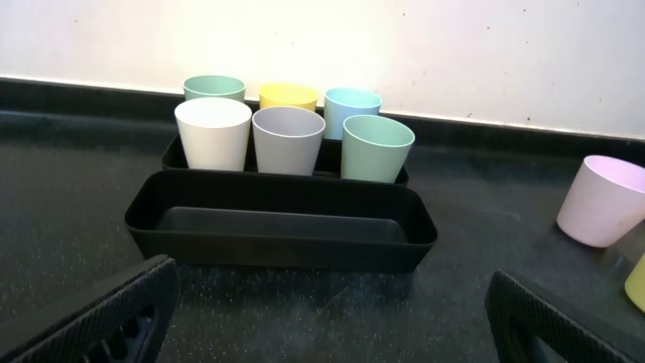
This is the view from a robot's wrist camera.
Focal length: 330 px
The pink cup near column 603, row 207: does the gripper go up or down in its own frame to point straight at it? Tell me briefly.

It's down.

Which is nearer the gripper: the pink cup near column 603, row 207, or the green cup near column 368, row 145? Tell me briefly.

It would be the green cup.

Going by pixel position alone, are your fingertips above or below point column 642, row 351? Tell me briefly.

In the picture, the fingertips are above point column 642, row 351.

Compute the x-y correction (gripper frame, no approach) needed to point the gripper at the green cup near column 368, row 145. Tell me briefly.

Go 1.4 inches right and 1.4 inches down.

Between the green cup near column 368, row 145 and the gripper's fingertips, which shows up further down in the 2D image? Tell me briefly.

In the 2D image, the gripper's fingertips appear further down.

